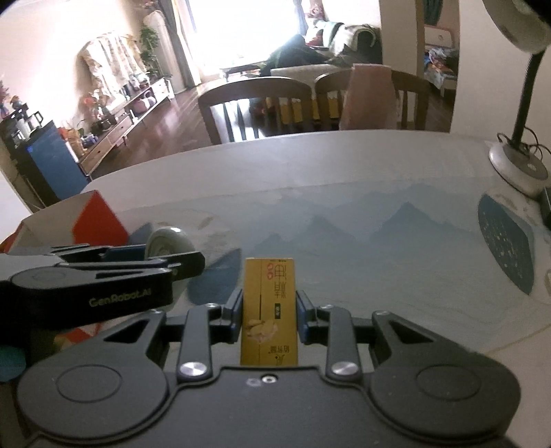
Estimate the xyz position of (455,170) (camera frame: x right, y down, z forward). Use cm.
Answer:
(34.0, -12.4, 36.8)

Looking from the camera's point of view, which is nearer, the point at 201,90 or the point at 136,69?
the point at 136,69

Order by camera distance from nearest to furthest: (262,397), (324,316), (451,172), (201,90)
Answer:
(262,397) < (324,316) < (451,172) < (201,90)

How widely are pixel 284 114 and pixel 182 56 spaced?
132.75 inches

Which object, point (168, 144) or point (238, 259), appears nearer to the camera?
point (238, 259)

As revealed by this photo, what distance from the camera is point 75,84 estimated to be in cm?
198.8

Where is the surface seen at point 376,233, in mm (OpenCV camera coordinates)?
(140, -6, 316)

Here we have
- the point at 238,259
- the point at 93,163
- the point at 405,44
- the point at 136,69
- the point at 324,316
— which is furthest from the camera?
the point at 136,69

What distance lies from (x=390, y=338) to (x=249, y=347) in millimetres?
66

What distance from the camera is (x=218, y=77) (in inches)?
158.59

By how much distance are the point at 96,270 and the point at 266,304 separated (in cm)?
9.1

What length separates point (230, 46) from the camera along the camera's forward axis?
3.527m

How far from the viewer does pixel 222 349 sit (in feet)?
0.833

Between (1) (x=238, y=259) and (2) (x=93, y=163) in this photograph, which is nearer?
(1) (x=238, y=259)

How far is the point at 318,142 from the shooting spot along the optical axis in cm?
47.8

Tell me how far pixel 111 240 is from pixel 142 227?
6.7 centimetres

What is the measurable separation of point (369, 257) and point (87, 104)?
3.405 meters

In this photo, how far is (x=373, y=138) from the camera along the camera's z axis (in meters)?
0.461

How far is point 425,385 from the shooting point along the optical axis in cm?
4.6

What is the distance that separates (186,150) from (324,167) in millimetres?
2151

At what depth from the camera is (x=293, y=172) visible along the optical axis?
0.427m

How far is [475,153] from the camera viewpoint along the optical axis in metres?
0.390

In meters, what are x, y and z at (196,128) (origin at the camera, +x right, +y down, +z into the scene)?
(-0.800, -1.194, 2.550)
